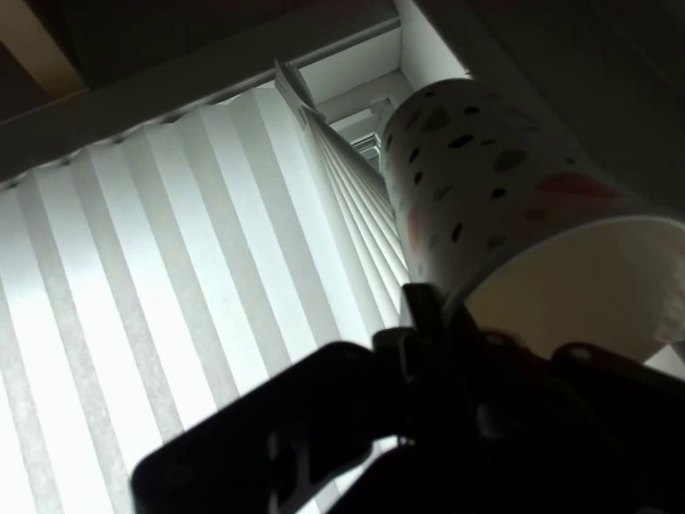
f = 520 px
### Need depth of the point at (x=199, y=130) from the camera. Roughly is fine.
0.52 meters.

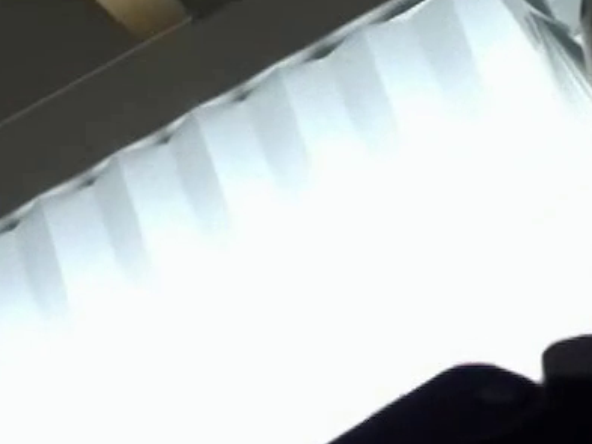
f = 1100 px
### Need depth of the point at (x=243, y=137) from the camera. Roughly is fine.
0.67 meters.

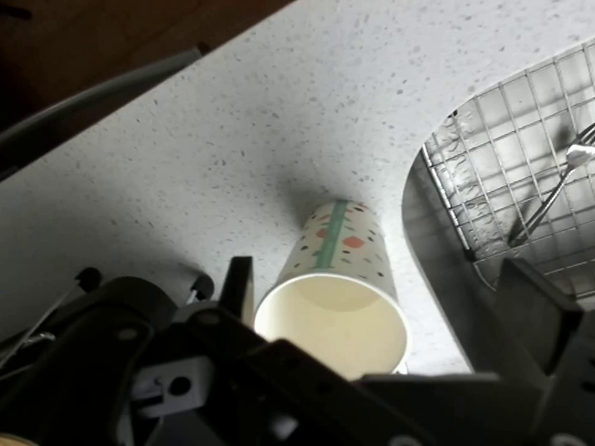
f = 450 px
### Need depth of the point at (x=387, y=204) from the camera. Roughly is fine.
0.33 meters.

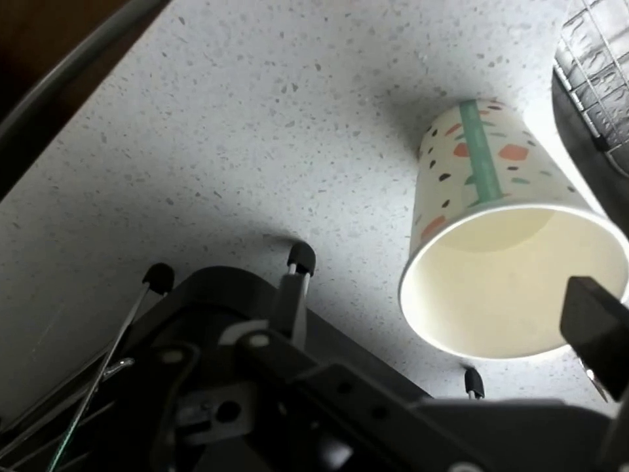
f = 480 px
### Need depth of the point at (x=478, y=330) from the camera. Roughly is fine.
0.21 meters.

